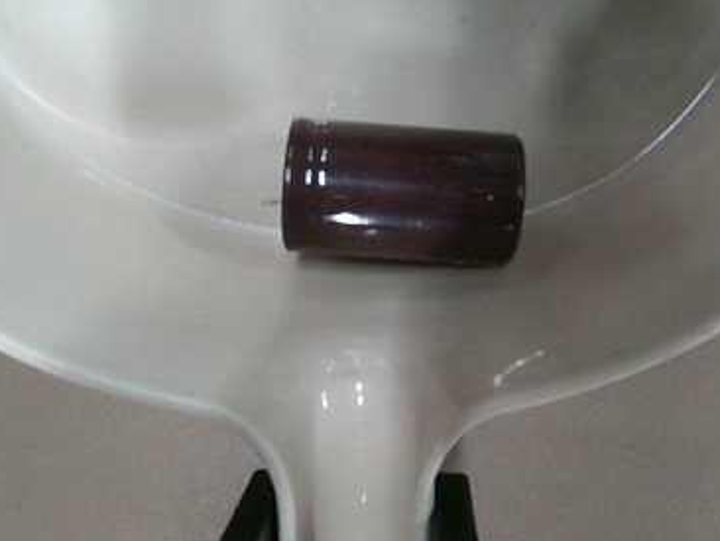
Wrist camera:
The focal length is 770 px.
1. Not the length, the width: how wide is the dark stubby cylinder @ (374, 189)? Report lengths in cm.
2.8 cm.
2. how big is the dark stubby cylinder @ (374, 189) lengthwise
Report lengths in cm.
4.9 cm.
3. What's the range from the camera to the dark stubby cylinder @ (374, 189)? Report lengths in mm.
155 mm.
